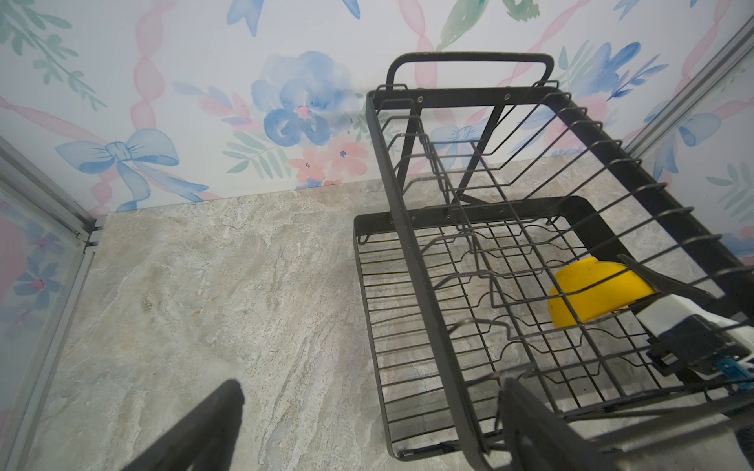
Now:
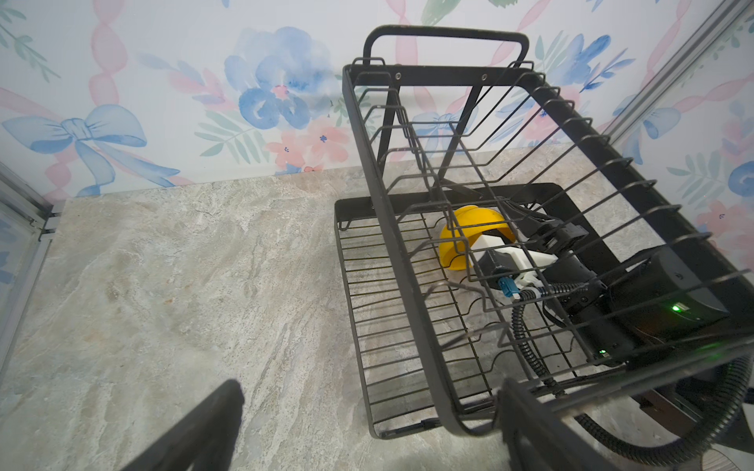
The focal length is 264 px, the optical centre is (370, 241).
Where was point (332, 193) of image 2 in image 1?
[351, 207]
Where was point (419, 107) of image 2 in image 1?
[438, 121]
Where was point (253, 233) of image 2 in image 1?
[275, 247]
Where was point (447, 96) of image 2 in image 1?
[467, 110]
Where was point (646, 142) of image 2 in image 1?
[682, 150]
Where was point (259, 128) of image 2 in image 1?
[282, 145]
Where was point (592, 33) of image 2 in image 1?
[620, 41]
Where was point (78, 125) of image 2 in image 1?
[120, 147]
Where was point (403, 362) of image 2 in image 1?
[422, 380]
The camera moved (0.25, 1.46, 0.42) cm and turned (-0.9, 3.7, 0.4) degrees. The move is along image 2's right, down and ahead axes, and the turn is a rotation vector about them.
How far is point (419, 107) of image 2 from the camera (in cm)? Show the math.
In image 1: (438, 121)
Lens distortion: small, but non-square pixels can throw off triangulation
Depth ≈ 48.4 cm
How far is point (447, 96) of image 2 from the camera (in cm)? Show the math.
In image 1: (467, 110)
Lens distortion: small, but non-square pixels can throw off triangulation
Depth ≈ 48.3 cm
